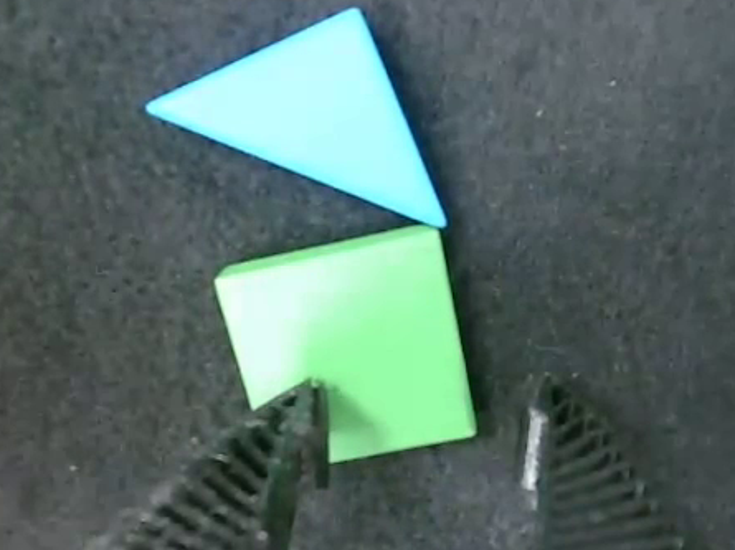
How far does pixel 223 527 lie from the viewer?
0.092m

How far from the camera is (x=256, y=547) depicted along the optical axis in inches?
3.55

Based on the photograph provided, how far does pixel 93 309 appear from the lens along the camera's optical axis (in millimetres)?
127

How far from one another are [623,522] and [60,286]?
0.094 metres

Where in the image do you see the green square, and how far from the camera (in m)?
[346, 344], 0.118 m

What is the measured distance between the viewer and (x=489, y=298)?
12.5 centimetres

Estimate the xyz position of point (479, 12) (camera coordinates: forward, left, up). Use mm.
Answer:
(116, -17, 40)

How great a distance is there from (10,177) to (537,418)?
3.60 inches

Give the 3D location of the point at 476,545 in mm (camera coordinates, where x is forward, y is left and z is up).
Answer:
(134, -20, -49)

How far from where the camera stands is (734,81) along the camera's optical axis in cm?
11.7

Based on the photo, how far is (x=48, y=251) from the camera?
0.125m

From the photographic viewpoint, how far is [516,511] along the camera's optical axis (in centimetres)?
13.3

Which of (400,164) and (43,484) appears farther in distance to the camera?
(43,484)

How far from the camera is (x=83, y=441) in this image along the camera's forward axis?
132 mm

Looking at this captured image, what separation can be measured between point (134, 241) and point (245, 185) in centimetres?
2.1
